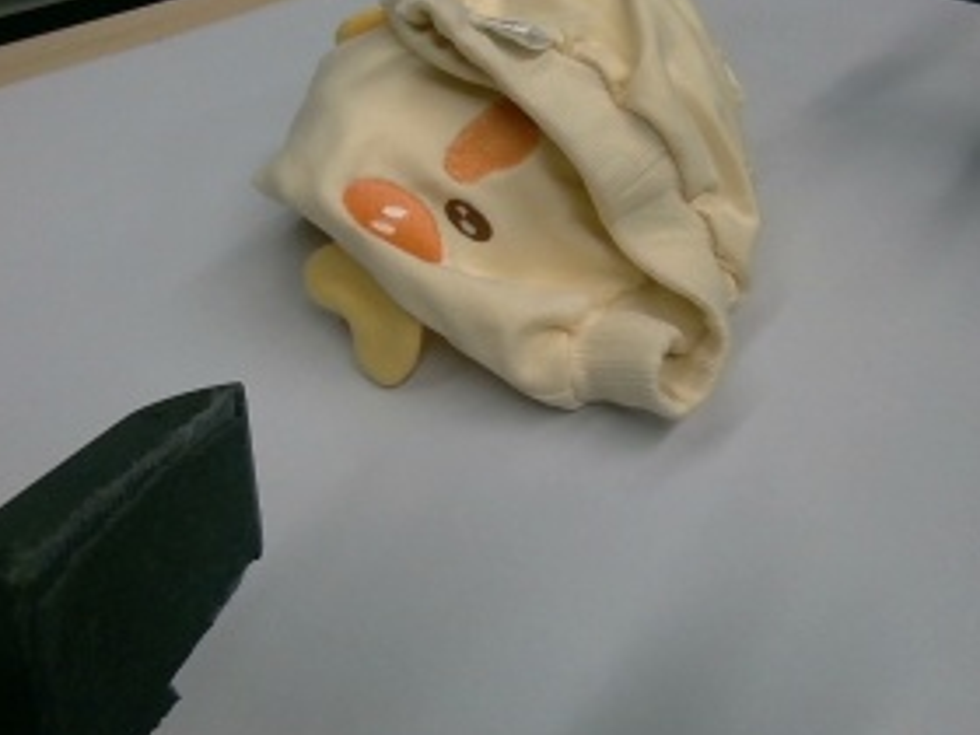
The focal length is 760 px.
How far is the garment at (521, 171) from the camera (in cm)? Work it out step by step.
Physical size ~ 14.6 cm
Edge pixels: (287, 139), (758, 204)
Size in pixels = sqrt((758 - 287)**2 + (204 - 139)**2) = 475 px
Distance from the camera = focal length * physical size / size in pixels = 760 * 14.6 / 475 = 23.4 cm
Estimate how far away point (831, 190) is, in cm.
32.3
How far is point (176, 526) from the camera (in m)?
0.07
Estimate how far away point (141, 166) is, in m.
0.30
